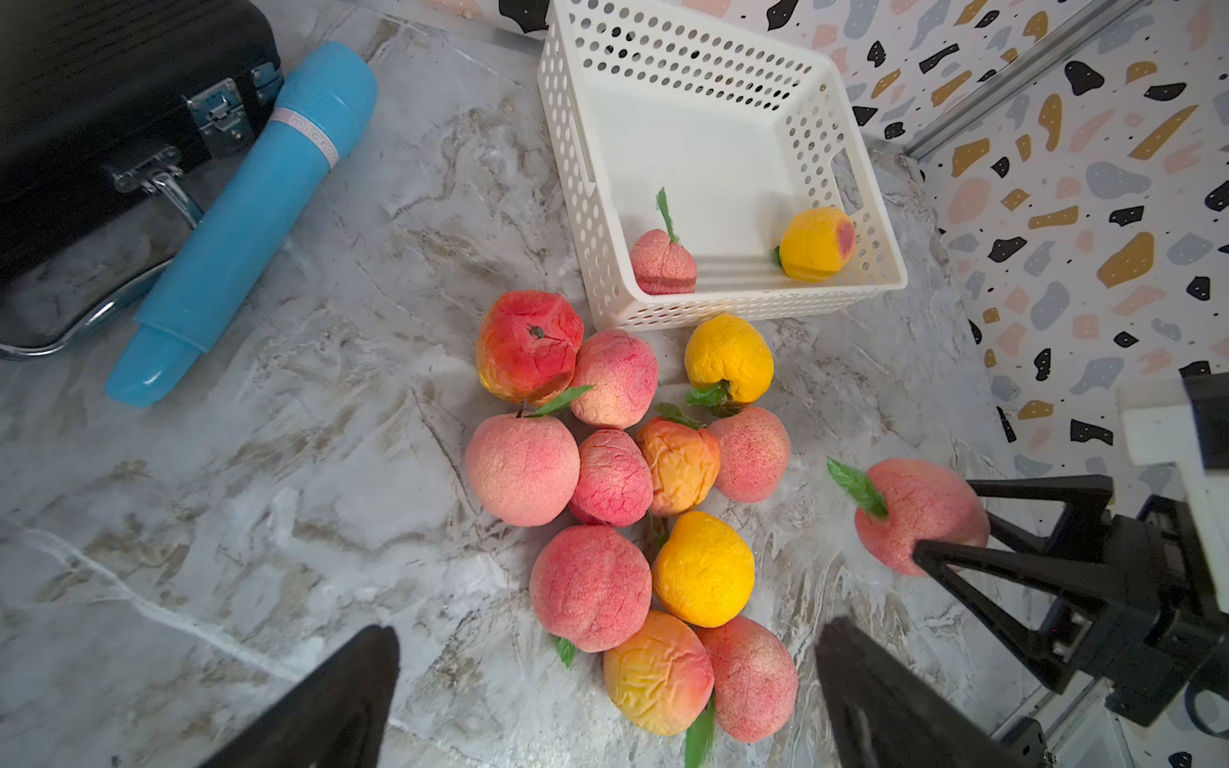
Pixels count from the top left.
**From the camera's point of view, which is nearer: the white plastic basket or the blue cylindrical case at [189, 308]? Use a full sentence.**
In the comparison between the white plastic basket and the blue cylindrical case at [189, 308], the closer to the camera is the blue cylindrical case.

